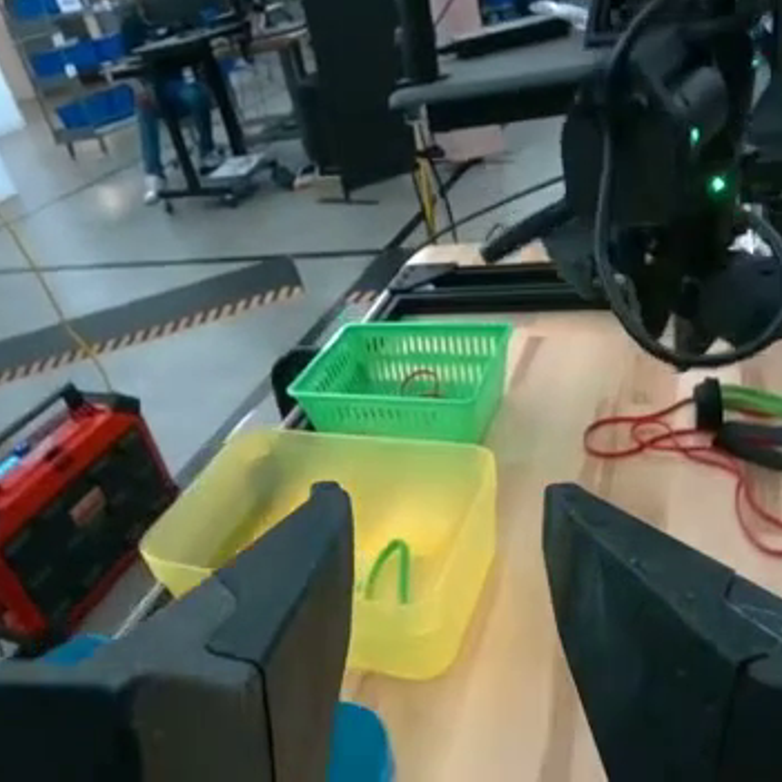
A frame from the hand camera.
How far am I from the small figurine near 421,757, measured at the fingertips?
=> I can't tell, because I don't see any small figurine.
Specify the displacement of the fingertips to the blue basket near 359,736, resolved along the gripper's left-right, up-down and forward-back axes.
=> 2.1 cm left, then 18.2 cm down, then 13.4 cm forward.
